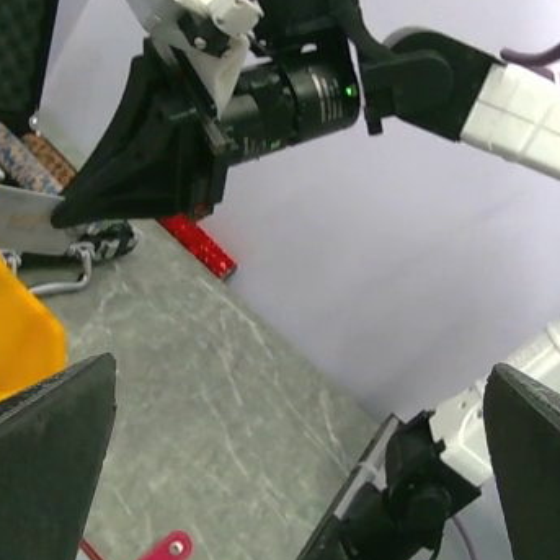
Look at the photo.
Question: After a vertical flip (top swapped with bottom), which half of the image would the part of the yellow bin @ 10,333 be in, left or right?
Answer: left

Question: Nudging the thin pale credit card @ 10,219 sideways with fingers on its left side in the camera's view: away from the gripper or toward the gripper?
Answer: toward the gripper

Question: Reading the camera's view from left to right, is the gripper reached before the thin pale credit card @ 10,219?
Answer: no

